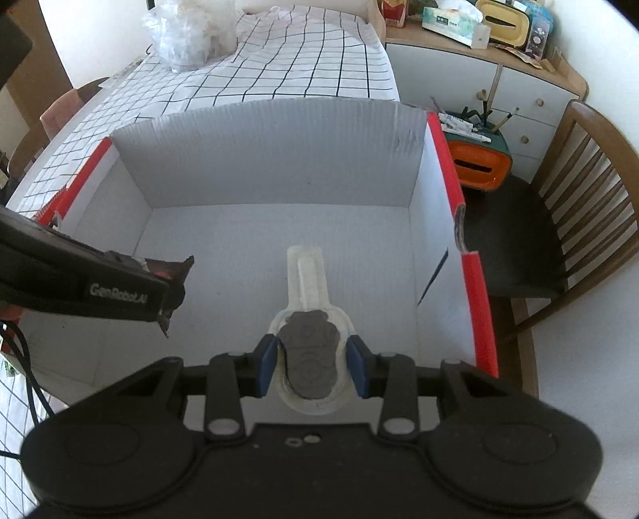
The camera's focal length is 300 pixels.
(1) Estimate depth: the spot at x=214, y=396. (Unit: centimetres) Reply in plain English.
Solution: The camera is 6.8 centimetres from the spot at x=214, y=396.
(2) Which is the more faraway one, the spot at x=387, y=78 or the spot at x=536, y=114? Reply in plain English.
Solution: That would be the spot at x=536, y=114.
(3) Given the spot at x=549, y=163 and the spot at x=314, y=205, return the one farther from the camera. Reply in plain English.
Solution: The spot at x=549, y=163.
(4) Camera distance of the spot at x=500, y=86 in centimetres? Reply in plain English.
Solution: 52.5 centimetres, roughly.
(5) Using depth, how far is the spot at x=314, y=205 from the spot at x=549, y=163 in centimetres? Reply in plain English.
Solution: Approximately 84.0 centimetres.
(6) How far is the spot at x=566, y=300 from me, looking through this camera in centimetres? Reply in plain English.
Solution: Its depth is about 54.8 centimetres.
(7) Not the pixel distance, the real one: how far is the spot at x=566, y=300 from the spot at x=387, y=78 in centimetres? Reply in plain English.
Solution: Close to 66.5 centimetres.
